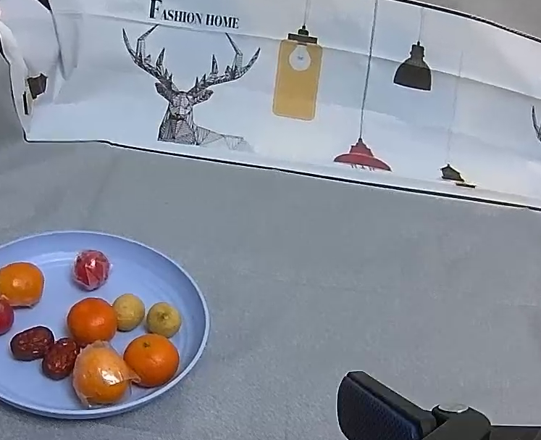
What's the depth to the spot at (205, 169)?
25.5 inches
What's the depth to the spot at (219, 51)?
29.0 inches
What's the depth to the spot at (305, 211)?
23.9 inches
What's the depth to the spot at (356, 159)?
29.0 inches
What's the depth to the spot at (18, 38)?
23.8 inches
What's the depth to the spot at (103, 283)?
16.9 inches
